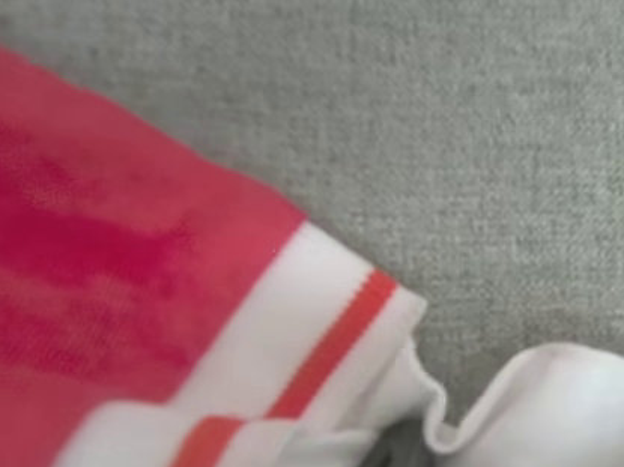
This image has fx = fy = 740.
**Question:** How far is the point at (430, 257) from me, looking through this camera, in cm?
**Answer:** 11.3

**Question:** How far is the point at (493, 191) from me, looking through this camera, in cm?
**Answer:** 11.6

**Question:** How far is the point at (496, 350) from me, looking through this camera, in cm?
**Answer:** 10.9

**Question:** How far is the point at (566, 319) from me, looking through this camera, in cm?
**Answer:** 11.0

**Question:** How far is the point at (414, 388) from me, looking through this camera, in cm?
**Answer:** 9.6

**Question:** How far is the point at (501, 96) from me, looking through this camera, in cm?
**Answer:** 11.9

